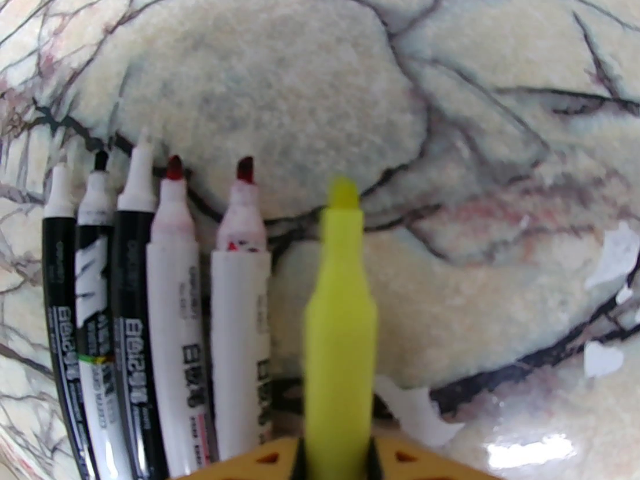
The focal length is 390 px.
Operator: If the white marker at (174, 276) is struck on the side facing away from the yellow marker at (341, 309), which way does it get knocked from the camera's view, left or right?
Robot: right
Operator: If you packed items into a bag while scanning the picture left to right, would the white marker at (174, 276) go in after the yellow marker at (341, 309)?
Robot: no
